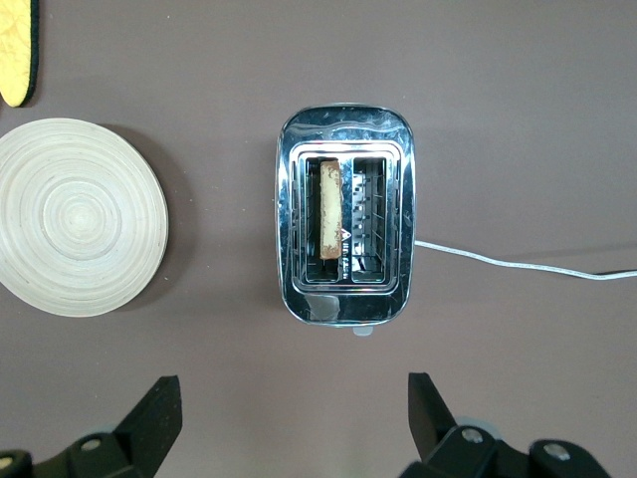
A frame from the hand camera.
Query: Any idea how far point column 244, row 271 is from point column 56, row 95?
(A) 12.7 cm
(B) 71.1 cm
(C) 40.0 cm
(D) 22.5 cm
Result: C
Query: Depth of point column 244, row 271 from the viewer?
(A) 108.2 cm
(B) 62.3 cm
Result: B
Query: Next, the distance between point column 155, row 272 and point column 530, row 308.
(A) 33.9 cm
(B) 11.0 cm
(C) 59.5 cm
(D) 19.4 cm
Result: C
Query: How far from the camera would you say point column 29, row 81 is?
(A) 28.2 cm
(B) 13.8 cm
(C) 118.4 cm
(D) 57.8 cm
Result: D
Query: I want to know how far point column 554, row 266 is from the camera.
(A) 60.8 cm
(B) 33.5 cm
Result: A
